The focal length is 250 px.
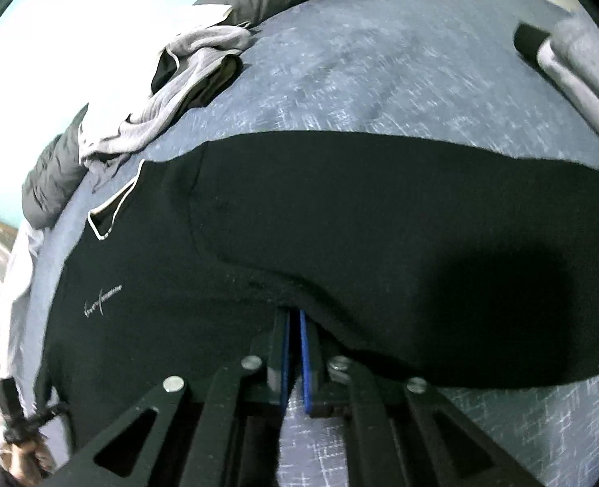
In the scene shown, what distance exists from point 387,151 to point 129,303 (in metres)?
0.242

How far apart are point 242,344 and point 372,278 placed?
7.6cm

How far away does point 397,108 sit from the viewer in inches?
6.18

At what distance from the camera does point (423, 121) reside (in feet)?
0.470

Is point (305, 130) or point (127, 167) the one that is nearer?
point (305, 130)

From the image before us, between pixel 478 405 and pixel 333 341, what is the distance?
0.078 metres

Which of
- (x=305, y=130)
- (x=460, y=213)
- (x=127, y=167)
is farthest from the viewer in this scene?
(x=127, y=167)

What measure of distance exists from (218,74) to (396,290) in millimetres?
407

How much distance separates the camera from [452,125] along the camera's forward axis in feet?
0.433

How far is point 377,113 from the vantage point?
0.536 feet

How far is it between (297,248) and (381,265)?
0.046 m

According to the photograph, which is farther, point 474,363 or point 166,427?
point 474,363

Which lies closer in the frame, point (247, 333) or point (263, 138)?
point (247, 333)

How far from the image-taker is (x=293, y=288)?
11.7 cm

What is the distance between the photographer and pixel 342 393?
0.065 m

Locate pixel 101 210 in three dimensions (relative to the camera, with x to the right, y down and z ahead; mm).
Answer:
(-322, -57, 311)

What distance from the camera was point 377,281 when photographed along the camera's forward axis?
0.110 m

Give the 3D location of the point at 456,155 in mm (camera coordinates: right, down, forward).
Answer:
(94, -53, 121)

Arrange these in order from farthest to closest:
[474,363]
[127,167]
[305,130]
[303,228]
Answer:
[127,167] > [305,130] > [303,228] > [474,363]

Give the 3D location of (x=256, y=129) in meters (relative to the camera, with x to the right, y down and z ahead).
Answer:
(-0.040, -0.109, 0.219)

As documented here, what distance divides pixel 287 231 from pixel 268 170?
57mm

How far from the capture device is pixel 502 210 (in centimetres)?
9.7

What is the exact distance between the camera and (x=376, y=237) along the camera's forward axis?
11.9 centimetres
